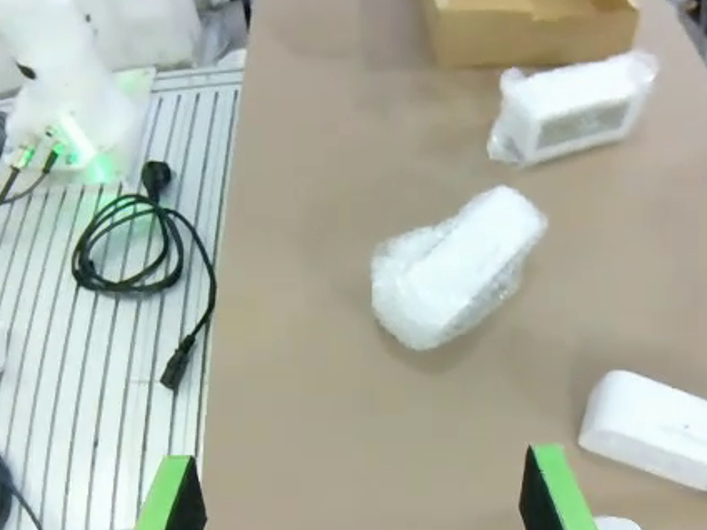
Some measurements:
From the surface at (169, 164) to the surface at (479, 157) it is 0.43 metres.
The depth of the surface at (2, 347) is 0.66 metres.
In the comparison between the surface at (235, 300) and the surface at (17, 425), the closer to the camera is the surface at (235, 300).
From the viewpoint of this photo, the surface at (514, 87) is 0.55 metres away.
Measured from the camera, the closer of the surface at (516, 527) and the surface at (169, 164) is the surface at (516, 527).
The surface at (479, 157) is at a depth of 0.62 metres.
